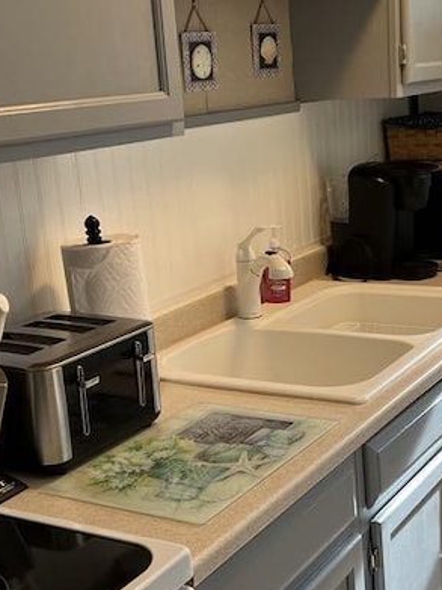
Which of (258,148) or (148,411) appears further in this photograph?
(258,148)

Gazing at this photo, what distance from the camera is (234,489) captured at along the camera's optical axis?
1.46 m

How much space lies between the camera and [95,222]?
1.93m

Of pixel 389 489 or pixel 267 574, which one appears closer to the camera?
pixel 267 574

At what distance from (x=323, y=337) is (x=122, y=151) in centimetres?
62

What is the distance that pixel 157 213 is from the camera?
88.9 inches

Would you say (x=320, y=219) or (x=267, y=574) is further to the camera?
(x=320, y=219)

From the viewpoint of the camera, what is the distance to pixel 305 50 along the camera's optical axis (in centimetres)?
265

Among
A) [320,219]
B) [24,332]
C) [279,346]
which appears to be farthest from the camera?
[320,219]

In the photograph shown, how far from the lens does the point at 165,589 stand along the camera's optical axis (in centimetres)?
120

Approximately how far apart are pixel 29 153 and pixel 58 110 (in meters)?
0.08

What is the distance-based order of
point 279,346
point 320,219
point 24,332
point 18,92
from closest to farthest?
point 18,92 < point 24,332 < point 279,346 < point 320,219

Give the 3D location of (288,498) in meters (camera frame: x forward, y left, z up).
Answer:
(1.46, -0.10, -0.30)

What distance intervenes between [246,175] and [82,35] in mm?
1052

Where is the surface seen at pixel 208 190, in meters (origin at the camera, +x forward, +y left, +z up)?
(2.43, 0.03, 0.26)

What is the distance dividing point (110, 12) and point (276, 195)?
1.15 metres

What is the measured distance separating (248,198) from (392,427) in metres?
0.93

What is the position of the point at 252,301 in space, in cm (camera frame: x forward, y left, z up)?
(240, -8, -1)

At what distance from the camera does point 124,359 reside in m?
1.69

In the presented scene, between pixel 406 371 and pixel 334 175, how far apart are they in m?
1.14

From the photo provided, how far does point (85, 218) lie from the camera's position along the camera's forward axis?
6.73ft

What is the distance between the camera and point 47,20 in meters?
1.49

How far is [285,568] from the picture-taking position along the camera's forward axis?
1.52m
